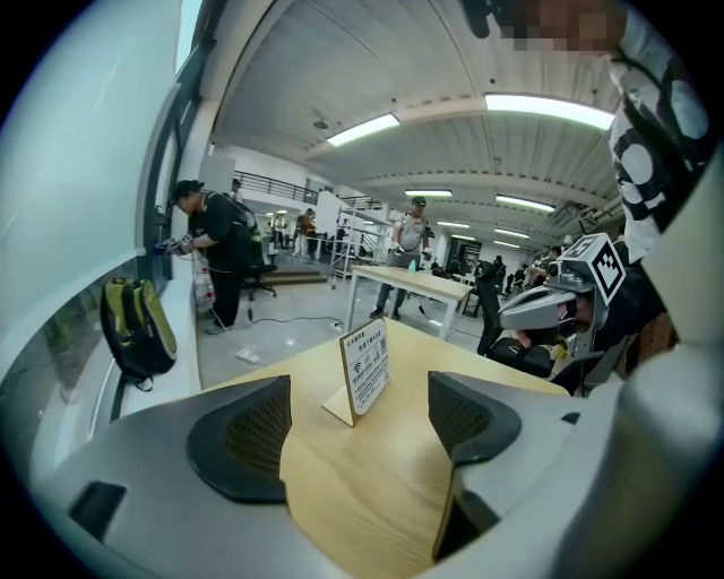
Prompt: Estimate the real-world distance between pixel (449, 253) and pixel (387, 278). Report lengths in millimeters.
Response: Looks like 4589 mm.

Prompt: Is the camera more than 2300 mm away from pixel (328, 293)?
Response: Yes.

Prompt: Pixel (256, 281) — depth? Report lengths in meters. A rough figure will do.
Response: I'd say 2.36 m.

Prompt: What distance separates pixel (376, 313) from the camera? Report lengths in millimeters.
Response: About 2503 mm from the camera.

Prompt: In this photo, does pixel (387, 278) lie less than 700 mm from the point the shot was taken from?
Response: No.

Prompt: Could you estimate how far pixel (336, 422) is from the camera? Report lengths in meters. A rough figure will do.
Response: Pixel (336, 422) sits about 0.19 m away.

